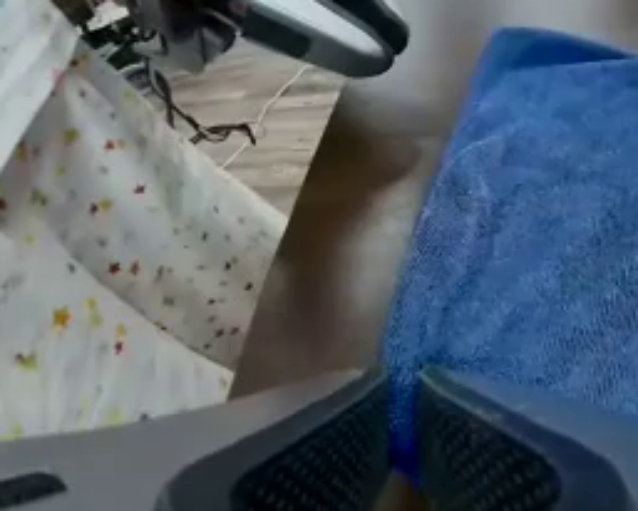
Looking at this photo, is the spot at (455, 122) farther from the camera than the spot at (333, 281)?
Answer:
Yes
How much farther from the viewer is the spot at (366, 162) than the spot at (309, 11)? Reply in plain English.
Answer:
Close to 1.5in.
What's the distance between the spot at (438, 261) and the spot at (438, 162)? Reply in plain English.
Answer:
Straight line: 2.8in.
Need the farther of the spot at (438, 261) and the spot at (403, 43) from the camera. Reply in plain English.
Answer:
It's the spot at (403, 43).
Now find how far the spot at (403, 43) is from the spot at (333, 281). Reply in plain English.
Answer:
That's roughly 5.3in.
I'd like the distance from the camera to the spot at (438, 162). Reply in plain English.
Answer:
I'd estimate 7.1in.
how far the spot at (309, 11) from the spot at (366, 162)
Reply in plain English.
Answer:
Around 3.3in.
